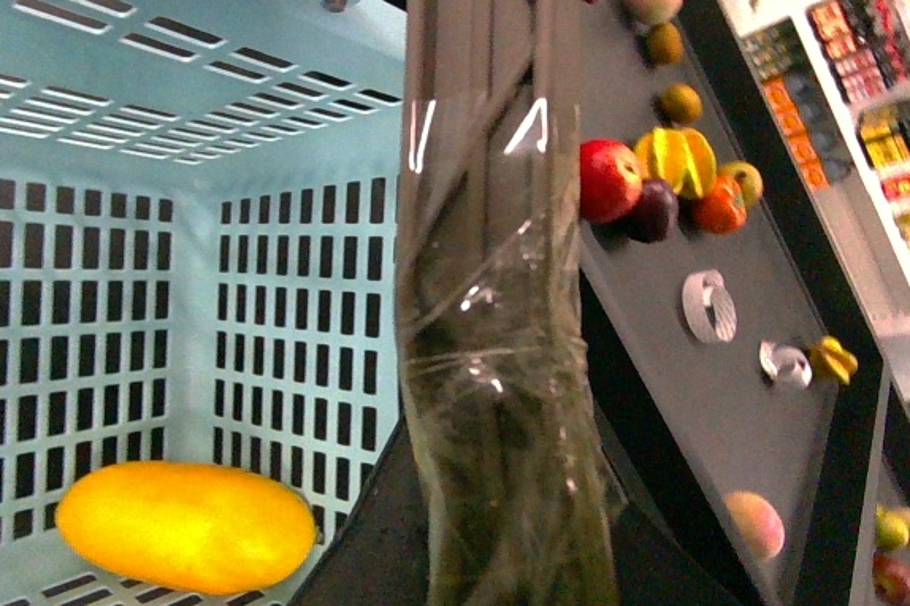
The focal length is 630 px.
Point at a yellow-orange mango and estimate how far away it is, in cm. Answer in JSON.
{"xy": [186, 524], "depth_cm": 27.6}
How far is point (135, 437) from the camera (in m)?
0.324
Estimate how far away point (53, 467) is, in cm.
29.6
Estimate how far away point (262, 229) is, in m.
0.338
